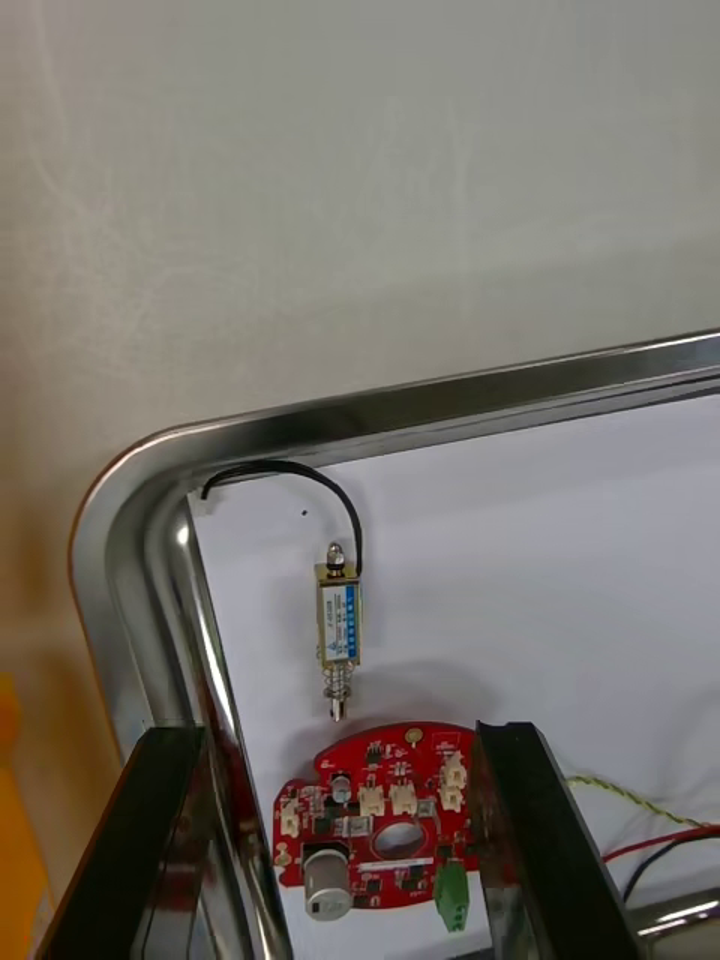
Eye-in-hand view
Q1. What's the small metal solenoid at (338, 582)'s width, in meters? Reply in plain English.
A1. To grasp the small metal solenoid at (338, 582), the gripper must open about 0.012m.

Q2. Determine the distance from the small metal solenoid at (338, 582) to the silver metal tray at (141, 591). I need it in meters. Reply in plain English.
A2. Taking depth into account, the small metal solenoid at (338, 582) and the silver metal tray at (141, 591) are 0.059m apart.

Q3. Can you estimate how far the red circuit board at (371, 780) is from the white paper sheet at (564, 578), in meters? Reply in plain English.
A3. Between the white paper sheet at (564, 578) and the red circuit board at (371, 780), the distance is 0.097m.

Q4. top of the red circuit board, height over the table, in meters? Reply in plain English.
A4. The top of the red circuit board is 0.019m above the table.

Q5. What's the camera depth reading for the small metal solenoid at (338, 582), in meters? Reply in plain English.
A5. Seen from the camera, the small metal solenoid at (338, 582) lies at a depth of 0.184m.

